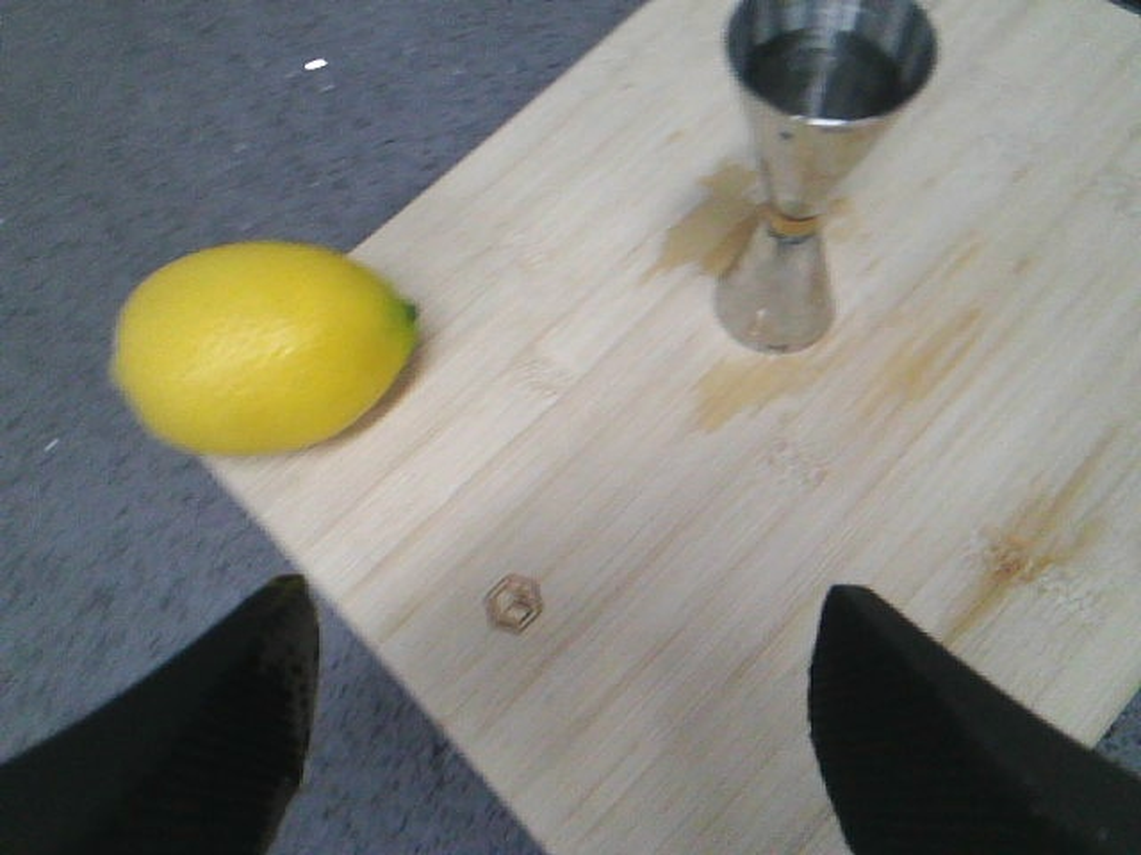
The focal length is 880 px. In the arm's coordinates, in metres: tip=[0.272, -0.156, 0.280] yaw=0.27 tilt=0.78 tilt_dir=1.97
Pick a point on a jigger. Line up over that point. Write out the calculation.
Jigger: pixel (826, 70)
Spot straight below the gripper: (617, 716)
Offset right in the picture ~ 0.054 m
Offset up in the picture ~ 0.139 m
Picture right, in the arm's axes = (cos(yaw), sin(yaw)) = (cos(0.27), sin(0.27)) = (0.964, 0.267)
Picture up, in the arm's axes = (-sin(yaw), cos(yaw)) = (-0.267, 0.964)
Move = offset right * picture right + offset up * picture up = 0.054 * (0.964, 0.267) + 0.139 * (-0.267, 0.964) = (0.015, 0.148) m
Target = tip + move = (0.272, -0.156) + (0.015, 0.148) = (0.287, -0.008) m
Distance to move = sqrt(0.015**2 + 0.148**2) = 0.149 m
Lined up before the move (within 0.02 m)? 0.149 >= 0.02, so no
